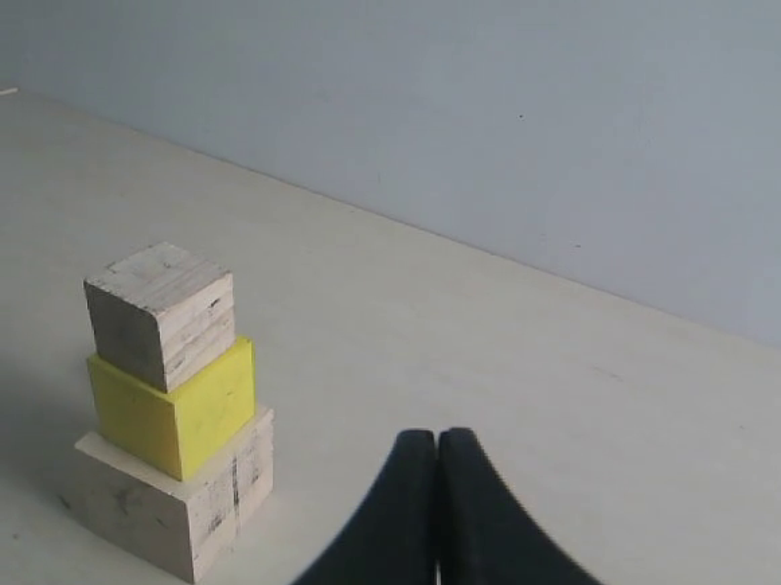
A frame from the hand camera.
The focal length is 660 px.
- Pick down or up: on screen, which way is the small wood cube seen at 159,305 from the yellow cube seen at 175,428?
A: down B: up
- B
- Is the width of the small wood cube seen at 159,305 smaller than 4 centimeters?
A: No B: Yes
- A
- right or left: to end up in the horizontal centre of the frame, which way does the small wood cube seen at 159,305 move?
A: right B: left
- A
